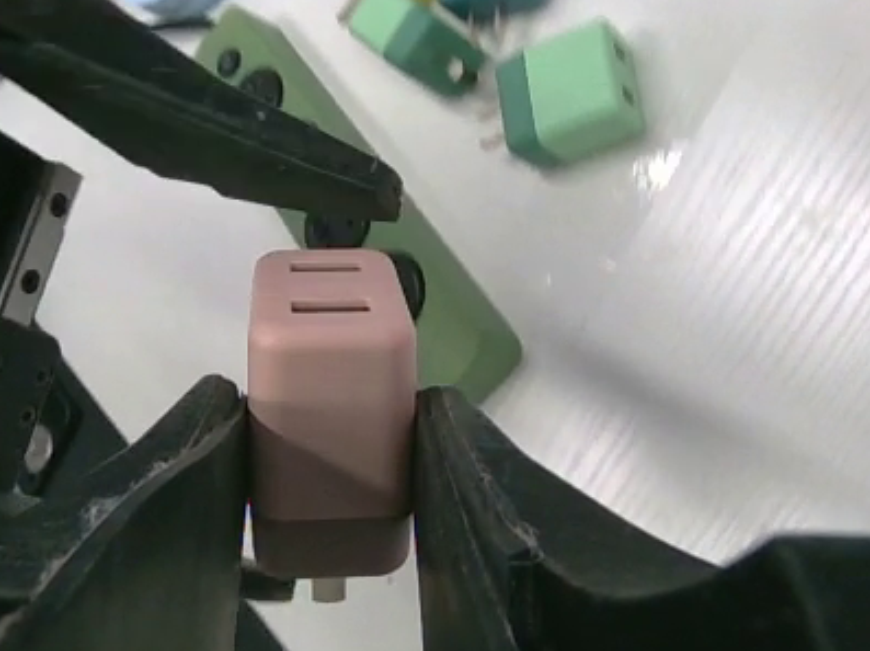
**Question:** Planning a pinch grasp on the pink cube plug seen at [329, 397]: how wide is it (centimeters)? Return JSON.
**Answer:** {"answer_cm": 2.5}

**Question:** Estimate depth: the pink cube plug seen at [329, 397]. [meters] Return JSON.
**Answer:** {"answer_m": 0.128}

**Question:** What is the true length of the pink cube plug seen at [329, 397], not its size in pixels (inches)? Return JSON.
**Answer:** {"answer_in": 2.2}

